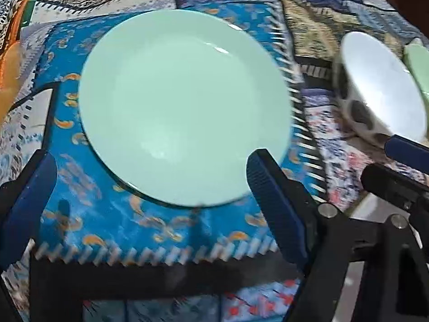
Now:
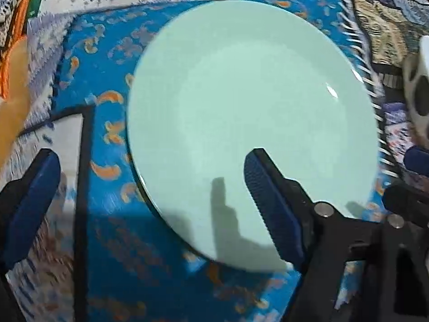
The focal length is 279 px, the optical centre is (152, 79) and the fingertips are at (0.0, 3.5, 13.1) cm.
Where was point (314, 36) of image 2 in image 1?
[236, 35]
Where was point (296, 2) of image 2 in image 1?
[226, 9]
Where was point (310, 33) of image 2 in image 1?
[234, 33]
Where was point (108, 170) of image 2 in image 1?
[65, 123]
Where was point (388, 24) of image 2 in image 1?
[316, 24]
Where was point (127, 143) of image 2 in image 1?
[79, 105]
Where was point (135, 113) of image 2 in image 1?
[84, 86]
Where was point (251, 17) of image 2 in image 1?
[181, 22]
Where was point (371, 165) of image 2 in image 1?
[283, 137]
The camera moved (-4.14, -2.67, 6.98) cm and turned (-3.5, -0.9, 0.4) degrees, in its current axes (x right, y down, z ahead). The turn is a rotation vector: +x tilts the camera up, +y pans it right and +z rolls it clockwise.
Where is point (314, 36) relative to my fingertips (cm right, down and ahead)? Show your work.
Match in image 1: (236, 35)
Lens distortion: too large to triangulate
Estimated depth ≈ 19.3 cm
Right of the camera ≈ 12.9 cm
Down from the camera ≈ -3.4 cm
From the fingertips = (right, down, depth) − fingertips = (12.9, -3.4, 19.3) − (0.0, 3.5, 13.1) = (12.9, -6.9, 6.2) cm
Between the fingers? no
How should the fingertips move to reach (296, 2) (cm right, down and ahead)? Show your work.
Match in image 1: (226, 9)
Lens distortion: too large to triangulate
Estimated depth ≈ 21.1 cm
Right of the camera ≈ 12.4 cm
Down from the camera ≈ -6.7 cm
From the fingertips = (right, down, depth) − fingertips = (12.4, -6.7, 21.1) − (0.0, 3.5, 13.1) = (12.4, -10.2, 8.0) cm
Between the fingers? no
